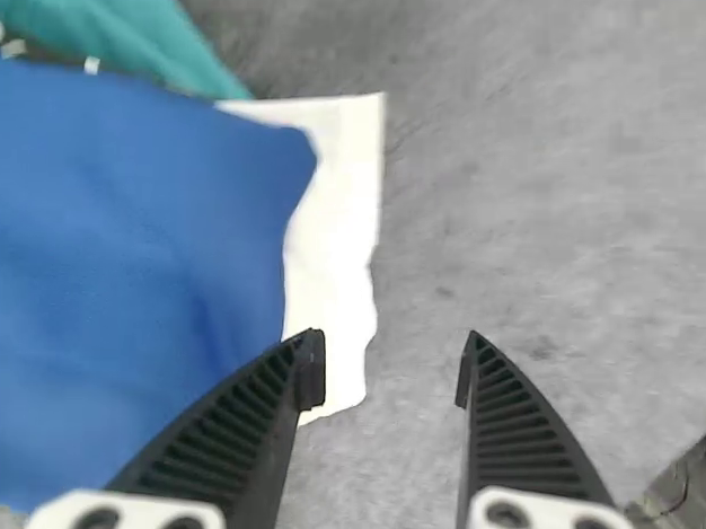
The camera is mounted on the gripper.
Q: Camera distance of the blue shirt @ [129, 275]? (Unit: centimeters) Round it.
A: About 20 centimeters from the camera.
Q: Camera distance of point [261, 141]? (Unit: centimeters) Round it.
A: About 21 centimeters from the camera.
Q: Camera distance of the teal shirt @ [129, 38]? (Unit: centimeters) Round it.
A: About 19 centimeters from the camera.
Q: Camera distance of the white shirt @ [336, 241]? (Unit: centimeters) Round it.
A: About 25 centimeters from the camera.
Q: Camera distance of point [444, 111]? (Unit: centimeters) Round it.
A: About 25 centimeters from the camera.
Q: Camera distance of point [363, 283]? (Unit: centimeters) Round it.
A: About 26 centimeters from the camera.
